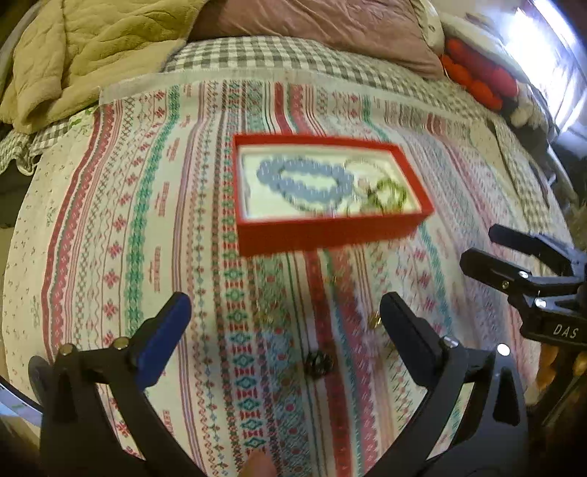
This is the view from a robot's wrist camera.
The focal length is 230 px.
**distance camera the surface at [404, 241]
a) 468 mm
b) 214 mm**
b)

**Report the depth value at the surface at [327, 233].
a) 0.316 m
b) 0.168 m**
b)

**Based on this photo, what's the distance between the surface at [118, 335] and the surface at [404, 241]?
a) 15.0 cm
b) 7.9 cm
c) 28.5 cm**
c)

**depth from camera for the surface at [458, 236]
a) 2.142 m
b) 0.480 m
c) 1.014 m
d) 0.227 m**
d)

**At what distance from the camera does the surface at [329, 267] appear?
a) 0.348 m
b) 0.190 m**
b)

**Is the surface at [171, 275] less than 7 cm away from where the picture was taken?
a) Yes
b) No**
b)

